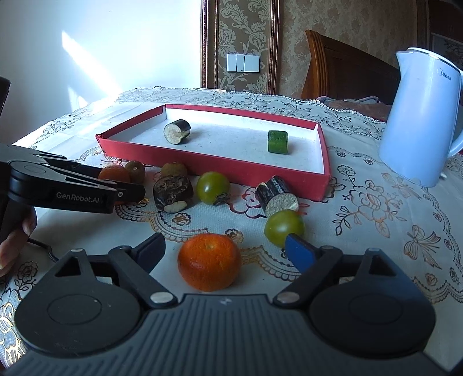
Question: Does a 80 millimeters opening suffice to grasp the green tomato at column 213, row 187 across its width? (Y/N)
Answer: Y.

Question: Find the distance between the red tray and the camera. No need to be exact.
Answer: Around 345 millimeters.

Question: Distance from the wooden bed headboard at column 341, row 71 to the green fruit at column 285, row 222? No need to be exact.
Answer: Estimated: 1366 millimeters.

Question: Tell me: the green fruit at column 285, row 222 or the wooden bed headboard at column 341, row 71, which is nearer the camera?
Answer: The green fruit, by the look of it.

